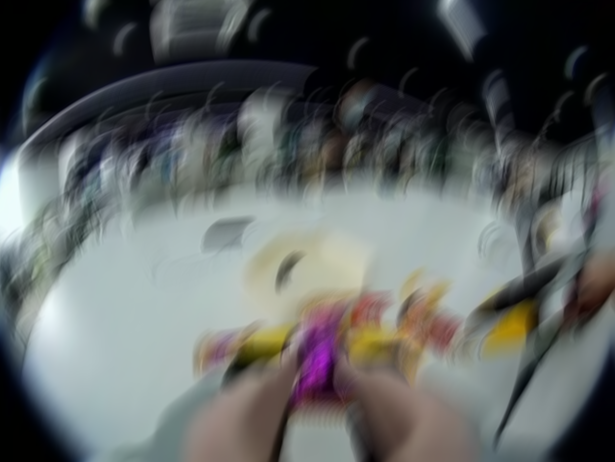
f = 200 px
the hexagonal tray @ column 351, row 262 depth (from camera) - 0.378 m.
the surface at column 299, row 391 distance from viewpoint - 0.088 m.
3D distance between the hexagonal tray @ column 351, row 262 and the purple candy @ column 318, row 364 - 0.285 m.
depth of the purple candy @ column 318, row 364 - 0.102 m.
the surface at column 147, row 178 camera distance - 1.183 m.
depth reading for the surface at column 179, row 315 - 0.250 m.
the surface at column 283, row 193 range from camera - 0.956 m.
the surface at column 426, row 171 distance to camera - 1.628 m.
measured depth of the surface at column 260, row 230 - 0.551 m.
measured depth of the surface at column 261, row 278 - 0.337 m.
